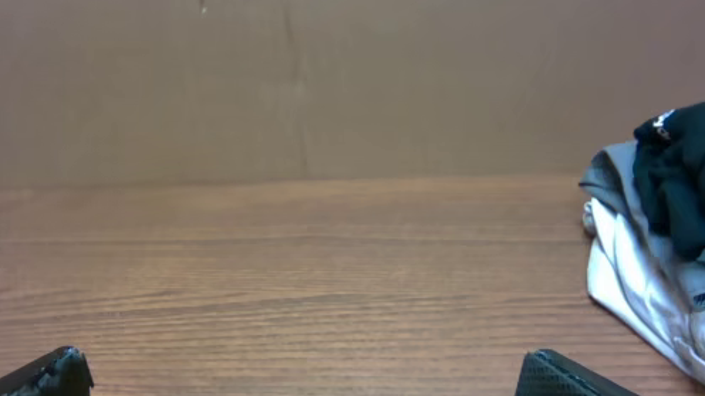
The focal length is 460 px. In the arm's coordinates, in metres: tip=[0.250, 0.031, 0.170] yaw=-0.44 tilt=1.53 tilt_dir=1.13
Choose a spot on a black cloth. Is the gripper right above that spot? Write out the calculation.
Black cloth: at (697, 169)
Where the gripper would land: below the image
Offset right in the image ≈ 0.247 m
Offset up in the image ≈ 0.201 m
Image right, in the arm's axes = (cos(yaw), sin(yaw)) = (cos(-0.44), sin(-0.44)) = (0.905, -0.426)
Image up, in the arm's axes = (-sin(yaw), cos(yaw)) = (0.426, 0.905)
Move = offset right · image right + offset up · image up = 0.247 · (0.905, -0.426) + 0.201 · (0.426, 0.905) = (0.309, 0.077) m
Goal = tip + move = (0.250, 0.031) + (0.309, 0.077) = (0.559, 0.108) m
Length of the move = √(0.309² + 0.077²) = 0.318 m
Lined up (within 0.02 m)? 0.318 ≥ 0.02, so no
